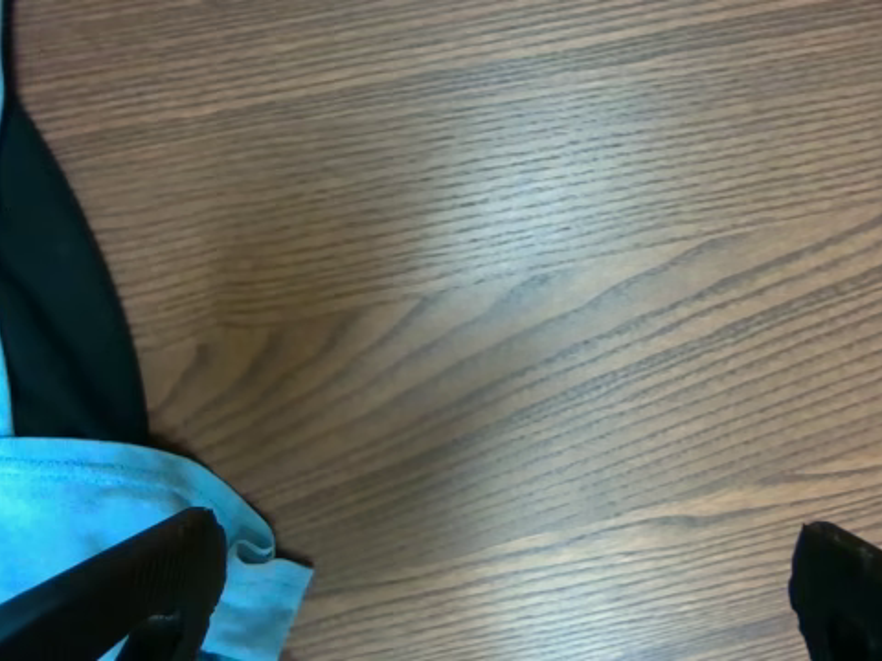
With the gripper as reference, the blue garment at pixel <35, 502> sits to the left.
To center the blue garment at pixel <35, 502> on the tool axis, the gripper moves 18 cm left and 8 cm down.
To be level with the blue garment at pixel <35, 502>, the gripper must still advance 10 cm.
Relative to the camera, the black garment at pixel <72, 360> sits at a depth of 23 cm.
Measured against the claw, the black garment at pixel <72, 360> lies left.
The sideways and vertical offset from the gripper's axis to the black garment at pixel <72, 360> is 17 cm left and 4 cm down.
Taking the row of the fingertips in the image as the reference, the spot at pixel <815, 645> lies below it.
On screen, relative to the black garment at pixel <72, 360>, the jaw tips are lower.
